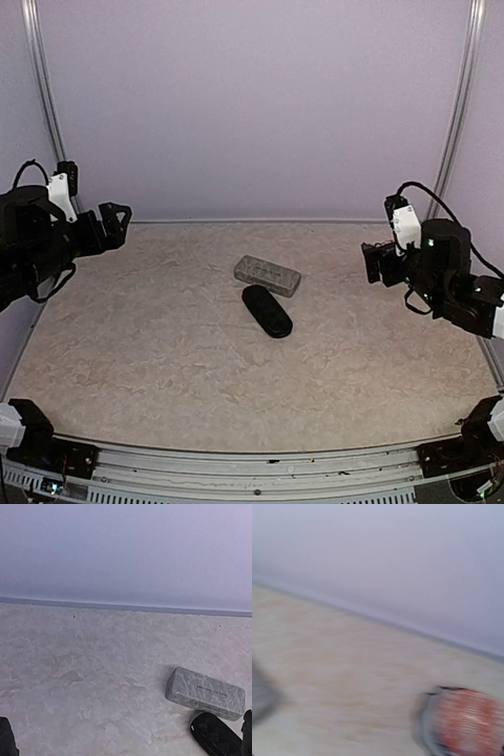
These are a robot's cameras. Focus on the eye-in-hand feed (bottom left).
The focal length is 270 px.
Prompt: How much lateral travel brings the tool tip in line with the grey case at (204, 693)? No need to be exact.
Response: 6 inches right, more or less.

Prompt: How far is it, along the gripper's heading, from the fingertips to the grey case at (204, 693)? No need to be exact.
Response: The grey case at (204, 693) is 11 inches ahead.

